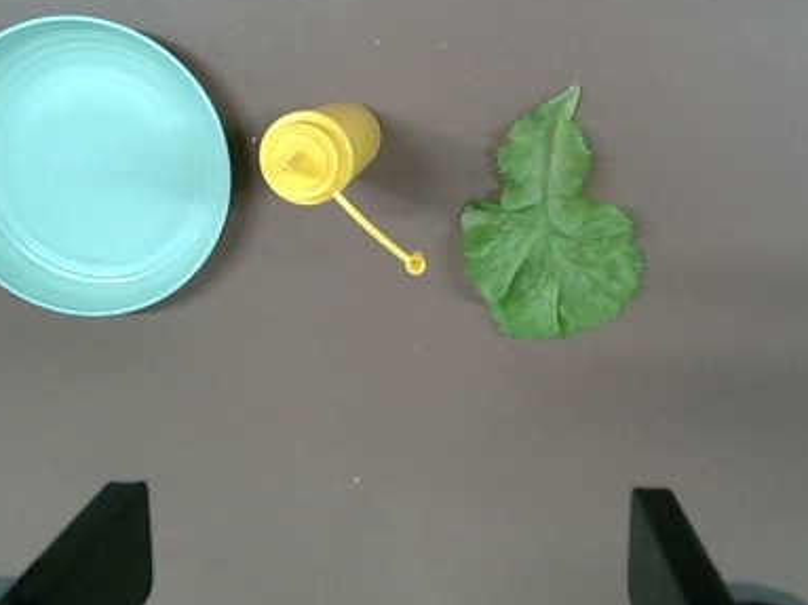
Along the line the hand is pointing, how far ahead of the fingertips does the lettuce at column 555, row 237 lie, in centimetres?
38.4
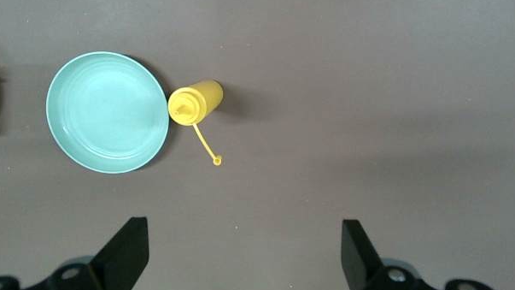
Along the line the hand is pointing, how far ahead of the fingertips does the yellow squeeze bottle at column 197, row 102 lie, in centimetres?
23.3
